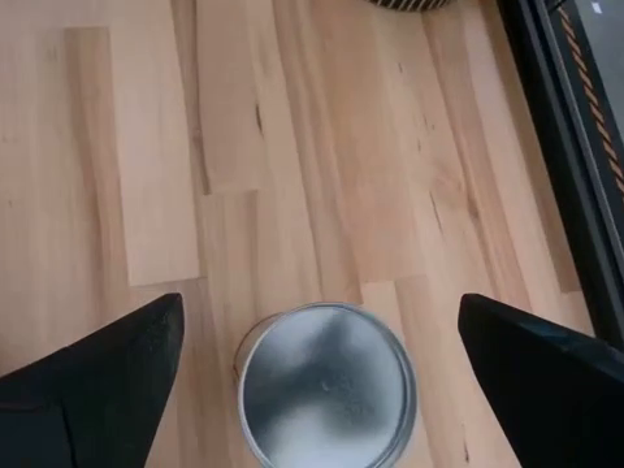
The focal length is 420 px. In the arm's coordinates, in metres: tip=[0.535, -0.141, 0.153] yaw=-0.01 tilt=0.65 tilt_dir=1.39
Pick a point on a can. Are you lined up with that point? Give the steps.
Can: at (321, 365)
Going straight down, the gripper lands at: (299, 324)
Gap right in the image ≈ 0.009 m
Gap up in the image ≈ -0.015 m
Image right, in the arm's axes = (cos(yaw), sin(yaw)) = (cos(-0.01), sin(-0.01)) = (1.000, -0.010)
Image up, in the arm's axes = (-sin(yaw), cos(yaw)) = (0.010, 1.000)
Move = gap right × image right + gap up × image up = 0.009 × (1.000, -0.010) + (-0.015) × (0.010, 1.000) = (0.009, -0.015) m
Goal = tip + move = (0.535, -0.141) + (0.009, -0.015) = (0.544, -0.156) m
Length of the move = √(0.009² + (-0.015)²) = 0.017 m
Lined up (within 0.02 m)? 0.017 < 0.02, so yes
